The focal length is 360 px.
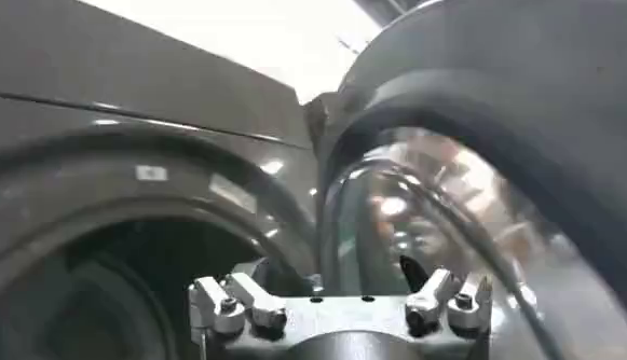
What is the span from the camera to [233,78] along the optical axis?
557 mm

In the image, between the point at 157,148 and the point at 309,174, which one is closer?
the point at 157,148

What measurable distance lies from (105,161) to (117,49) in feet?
0.46

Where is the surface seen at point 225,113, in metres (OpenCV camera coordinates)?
(-0.126, -0.095, 0.509)

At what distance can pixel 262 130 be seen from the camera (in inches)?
22.07

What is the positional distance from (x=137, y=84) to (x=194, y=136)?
0.282ft

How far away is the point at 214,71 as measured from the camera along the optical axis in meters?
0.53

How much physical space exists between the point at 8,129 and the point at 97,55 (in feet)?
0.43

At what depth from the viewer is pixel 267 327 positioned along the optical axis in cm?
15.4

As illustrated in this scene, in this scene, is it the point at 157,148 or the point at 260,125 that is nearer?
the point at 157,148

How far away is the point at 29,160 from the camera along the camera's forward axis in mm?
311

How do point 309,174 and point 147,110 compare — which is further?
point 309,174

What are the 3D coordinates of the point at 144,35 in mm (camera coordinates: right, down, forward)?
(-213, -183, 448)

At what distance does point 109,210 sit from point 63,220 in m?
0.04

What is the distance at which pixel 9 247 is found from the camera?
0.28m

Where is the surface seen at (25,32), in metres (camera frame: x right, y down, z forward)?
(-0.275, -0.141, 0.341)

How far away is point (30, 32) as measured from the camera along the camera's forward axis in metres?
0.34

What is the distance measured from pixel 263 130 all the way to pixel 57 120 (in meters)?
0.28

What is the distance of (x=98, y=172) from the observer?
0.36 meters

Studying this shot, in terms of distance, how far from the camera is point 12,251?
28.6cm

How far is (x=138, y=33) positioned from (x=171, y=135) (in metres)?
0.14
